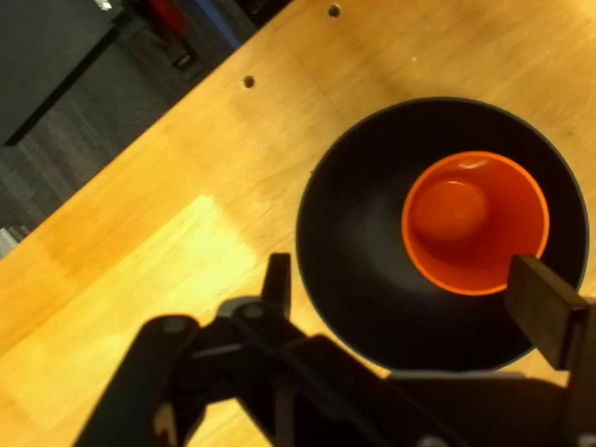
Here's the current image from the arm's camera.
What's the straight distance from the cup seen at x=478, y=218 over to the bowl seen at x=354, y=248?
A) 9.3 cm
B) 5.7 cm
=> A
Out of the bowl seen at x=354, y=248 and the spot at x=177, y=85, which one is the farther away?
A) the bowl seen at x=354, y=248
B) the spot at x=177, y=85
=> B
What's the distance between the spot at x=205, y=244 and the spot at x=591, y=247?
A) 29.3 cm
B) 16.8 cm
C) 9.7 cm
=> A
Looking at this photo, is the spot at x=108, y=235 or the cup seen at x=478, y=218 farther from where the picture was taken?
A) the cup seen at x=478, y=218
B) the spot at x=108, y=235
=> B
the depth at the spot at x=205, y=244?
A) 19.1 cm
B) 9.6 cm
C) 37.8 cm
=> C
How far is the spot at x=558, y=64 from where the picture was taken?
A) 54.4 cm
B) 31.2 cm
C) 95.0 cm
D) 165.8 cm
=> B
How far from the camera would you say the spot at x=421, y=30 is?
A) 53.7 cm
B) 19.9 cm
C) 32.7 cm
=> C
